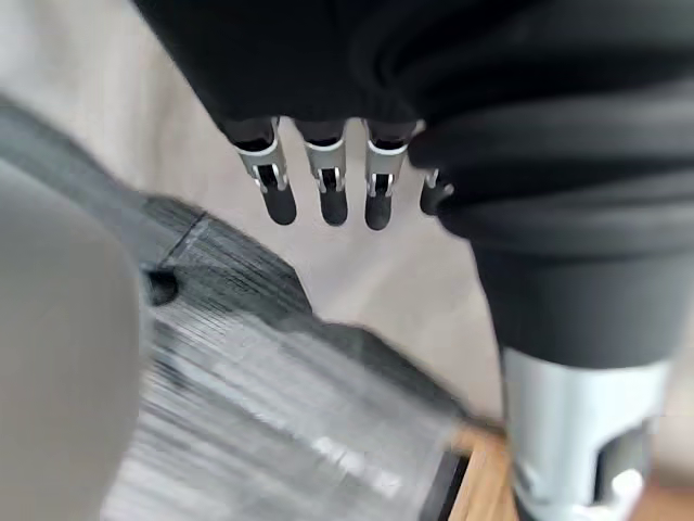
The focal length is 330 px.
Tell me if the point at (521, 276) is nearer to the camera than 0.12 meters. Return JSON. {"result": true}
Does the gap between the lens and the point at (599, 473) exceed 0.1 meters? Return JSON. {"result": false}
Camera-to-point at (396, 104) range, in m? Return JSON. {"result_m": 0.075}
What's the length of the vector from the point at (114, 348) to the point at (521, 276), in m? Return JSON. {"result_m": 0.236}
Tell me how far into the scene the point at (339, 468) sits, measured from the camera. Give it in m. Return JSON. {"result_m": 0.650}
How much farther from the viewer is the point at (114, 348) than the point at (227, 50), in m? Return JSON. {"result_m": 0.139}
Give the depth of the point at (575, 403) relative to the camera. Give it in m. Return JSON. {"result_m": 0.064}
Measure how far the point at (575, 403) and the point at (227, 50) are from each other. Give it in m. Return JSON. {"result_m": 0.098}
